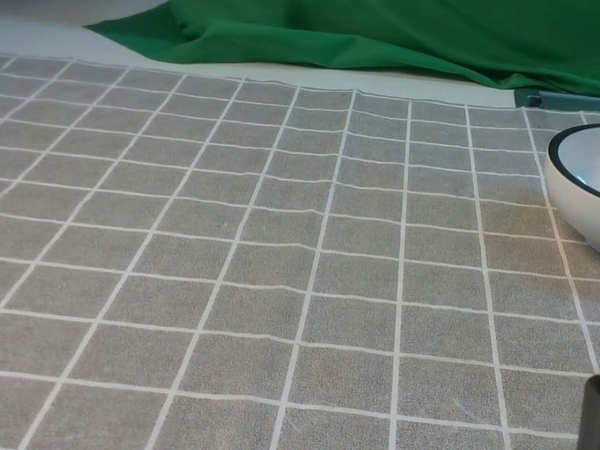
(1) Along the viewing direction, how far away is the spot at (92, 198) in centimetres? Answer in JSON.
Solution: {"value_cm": 43.3}
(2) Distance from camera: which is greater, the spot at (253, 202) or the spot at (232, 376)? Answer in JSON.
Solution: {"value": "spot at (253, 202)"}
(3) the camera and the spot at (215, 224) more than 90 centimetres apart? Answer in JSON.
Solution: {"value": false}
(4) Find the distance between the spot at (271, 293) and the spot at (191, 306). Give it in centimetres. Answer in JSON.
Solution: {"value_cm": 4.1}
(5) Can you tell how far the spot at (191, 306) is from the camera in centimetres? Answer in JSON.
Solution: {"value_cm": 35.0}
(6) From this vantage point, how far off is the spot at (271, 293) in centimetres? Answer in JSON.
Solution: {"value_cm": 36.0}
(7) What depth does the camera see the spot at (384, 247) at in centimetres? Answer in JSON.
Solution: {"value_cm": 39.7}
